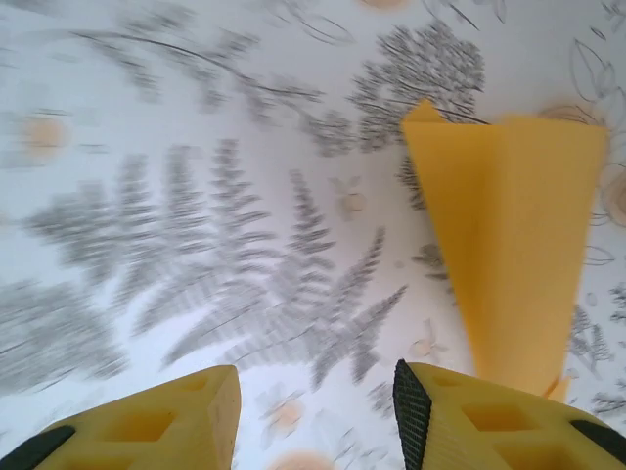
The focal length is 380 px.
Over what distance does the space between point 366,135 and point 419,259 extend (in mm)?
58

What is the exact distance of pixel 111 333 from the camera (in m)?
0.166

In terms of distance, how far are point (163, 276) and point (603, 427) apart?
151mm

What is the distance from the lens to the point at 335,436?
17.9 cm

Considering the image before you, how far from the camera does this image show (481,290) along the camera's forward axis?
0.537 feet

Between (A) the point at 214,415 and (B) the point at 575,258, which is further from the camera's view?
(B) the point at 575,258

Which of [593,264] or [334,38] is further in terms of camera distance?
[593,264]

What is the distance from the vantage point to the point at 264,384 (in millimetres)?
173

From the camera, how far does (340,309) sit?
0.555 ft

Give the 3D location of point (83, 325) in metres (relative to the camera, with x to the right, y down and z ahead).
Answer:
(-0.101, 0.039, 0.164)

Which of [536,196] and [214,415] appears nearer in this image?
[214,415]

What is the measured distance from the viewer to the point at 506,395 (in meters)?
0.072

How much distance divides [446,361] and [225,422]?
12.7 centimetres

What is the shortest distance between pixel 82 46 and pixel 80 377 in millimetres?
139

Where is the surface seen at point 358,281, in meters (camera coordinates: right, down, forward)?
(0.019, 0.020, 0.167)

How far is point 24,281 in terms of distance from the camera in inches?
6.30

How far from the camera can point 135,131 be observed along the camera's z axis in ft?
0.501

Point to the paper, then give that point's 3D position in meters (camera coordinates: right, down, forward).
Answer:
[514,245], at (0.083, 0.004, 0.158)
